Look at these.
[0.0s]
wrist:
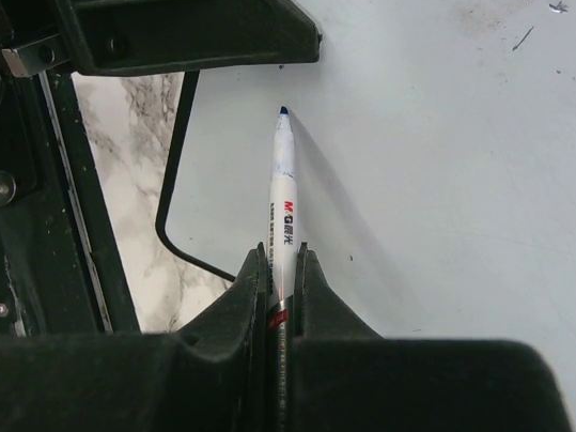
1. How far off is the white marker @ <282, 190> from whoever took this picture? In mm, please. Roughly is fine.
141 millimetres.
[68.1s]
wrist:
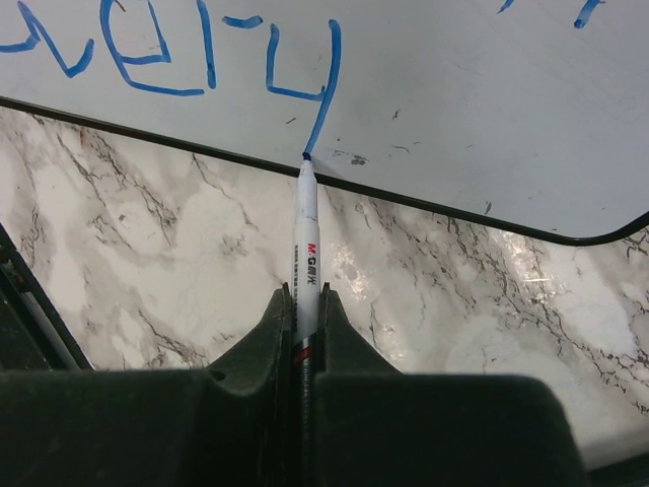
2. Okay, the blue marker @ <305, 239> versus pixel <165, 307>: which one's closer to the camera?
The blue marker @ <305, 239>.
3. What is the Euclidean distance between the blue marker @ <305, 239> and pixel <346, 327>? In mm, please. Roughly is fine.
46 millimetres.
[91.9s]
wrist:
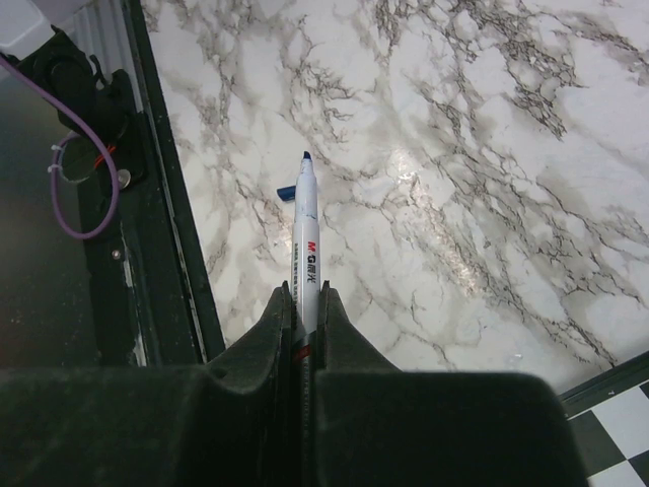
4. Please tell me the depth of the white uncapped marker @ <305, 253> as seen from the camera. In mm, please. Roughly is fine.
138 millimetres.
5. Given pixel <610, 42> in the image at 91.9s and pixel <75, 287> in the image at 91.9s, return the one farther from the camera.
Pixel <75, 287> in the image at 91.9s.
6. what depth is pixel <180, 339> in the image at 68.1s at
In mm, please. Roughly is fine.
245 millimetres.
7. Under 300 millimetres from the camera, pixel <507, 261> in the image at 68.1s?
Yes.
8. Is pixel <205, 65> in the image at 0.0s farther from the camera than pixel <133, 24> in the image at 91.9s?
No.
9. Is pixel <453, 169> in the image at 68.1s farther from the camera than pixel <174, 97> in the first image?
No.
